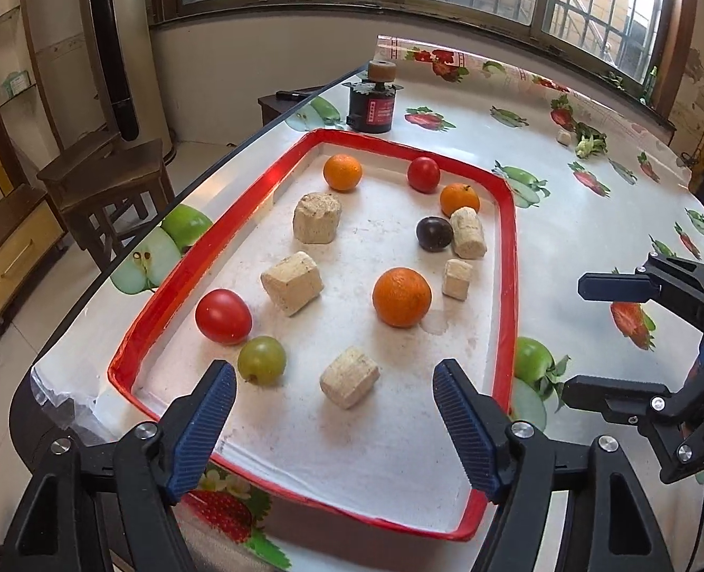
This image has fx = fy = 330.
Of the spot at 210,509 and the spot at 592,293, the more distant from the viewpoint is the spot at 592,293.
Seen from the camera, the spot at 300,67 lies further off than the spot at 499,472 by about 123 centimeters.
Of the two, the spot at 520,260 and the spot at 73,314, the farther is the spot at 520,260.
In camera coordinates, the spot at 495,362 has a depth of 19 centimeters.
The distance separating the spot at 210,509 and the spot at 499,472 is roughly 13 centimeters.
